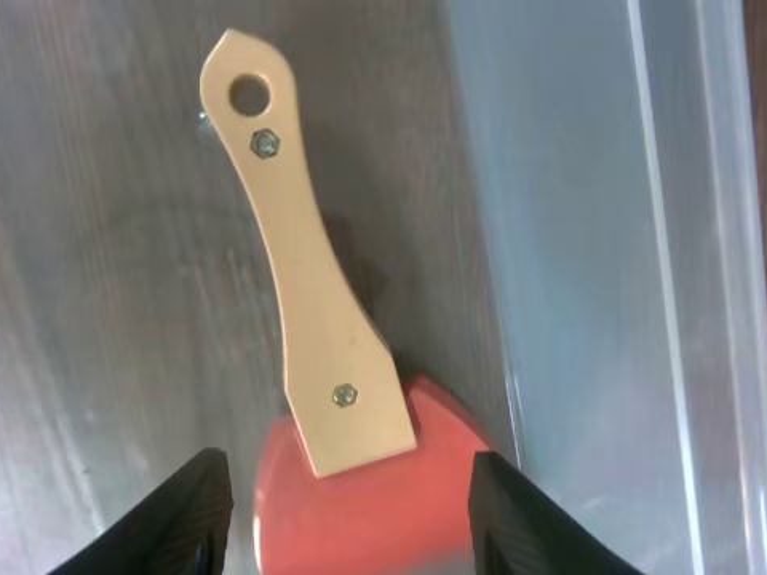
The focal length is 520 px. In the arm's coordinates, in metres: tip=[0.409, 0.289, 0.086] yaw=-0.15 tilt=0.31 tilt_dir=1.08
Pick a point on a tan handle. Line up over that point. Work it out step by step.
Tan handle: pixel (353, 424)
Spot straight below the gripper: (322, 375)
Gap right in the image ≈ 0.009 m
Gap up in the image ≈ -0.016 m
Image right, in the arm's axes = (cos(yaw), sin(yaw)) = (cos(-0.15), sin(-0.15)) = (0.989, -0.149)
Image up, in the arm's axes = (-sin(yaw), cos(yaw)) = (0.149, 0.989)
Move = gap right × image right + gap up × image up = 0.009 × (0.989, -0.149) + (-0.016) × (0.149, 0.989) = (0.007, -0.017) m
Goal = tip + move = (0.409, 0.289) + (0.007, -0.017) = (0.416, 0.272) m
Distance to move = √(0.007² + (-0.017)²) = 0.018 m
Lined up already (within 0.02 m)? 0.018 < 0.02, so yes
